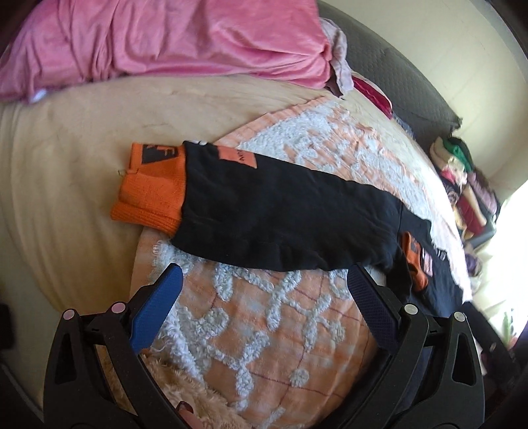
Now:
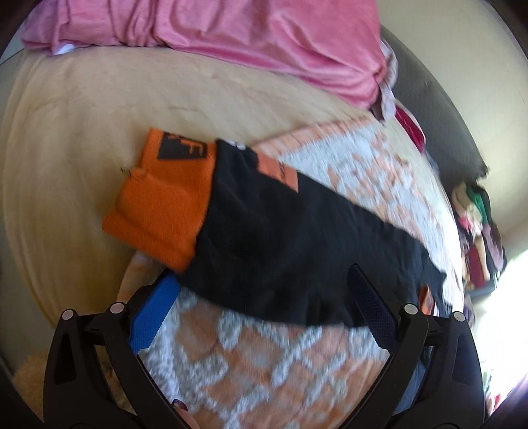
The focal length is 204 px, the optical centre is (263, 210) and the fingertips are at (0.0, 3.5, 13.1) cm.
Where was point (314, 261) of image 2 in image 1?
[279, 218]
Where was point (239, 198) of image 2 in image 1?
[208, 179]
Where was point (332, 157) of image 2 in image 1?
[287, 137]
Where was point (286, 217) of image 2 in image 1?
[249, 188]
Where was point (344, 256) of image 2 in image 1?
[308, 212]
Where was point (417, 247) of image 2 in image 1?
[389, 199]
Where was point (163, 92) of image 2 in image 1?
[134, 116]
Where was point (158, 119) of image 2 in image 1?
[135, 137]
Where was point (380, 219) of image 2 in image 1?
[341, 179]
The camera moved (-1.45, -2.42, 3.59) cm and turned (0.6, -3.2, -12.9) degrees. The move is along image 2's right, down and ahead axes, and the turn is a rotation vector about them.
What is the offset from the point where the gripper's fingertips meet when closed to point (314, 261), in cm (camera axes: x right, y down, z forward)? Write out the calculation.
Same point in image 1: (279, 218)
Lens distortion: too large to triangulate
Depth by eye: about 13.9 cm
Right of the camera: about 3.6 cm
Down from the camera: about 3.6 cm
Offset = (right, down, depth) - fingertips = (3.6, 3.6, 13.9) - (0.0, 3.5, 13.1) = (3.6, 0.1, 0.8) cm
Is that point where the fingertips would close? maybe
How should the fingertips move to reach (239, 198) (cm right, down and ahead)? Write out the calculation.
Same point in image 1: (208, 179)
Lens distortion: small
With the camera's turn undone = (208, 179) rotated by (-0.6, 3.2, 12.9) degrees = (228, 171)
Shift in y = 171 - 198 = -27 px
Pixels from centre = 171 - 210 = -39 px
Depth = (focal length * move down - pixels from centre * move ahead) / shift = (204 * (-2.42) - (-39) * 3.59) / (-27) = (-493.68 - (-140.01)) / (-27) = -353.67 / (-27) = 13.1 cm
Right of the camera = (x - centre x) * depth / focal length = (239 - 263) * 13.1 / 204 = -1.5 cm
Down from the camera = (y - centre y) * depth / focal length = (198 - 210) * 13.1 / 204 = -0.8 cm
Offset = (right, down, depth) - fingertips = (-1.5, -0.8, 13.1) - (0.0, 3.5, 13.1) = (-1.5, -4.3, 0.0) cm
Is that point where the fingertips would close? no
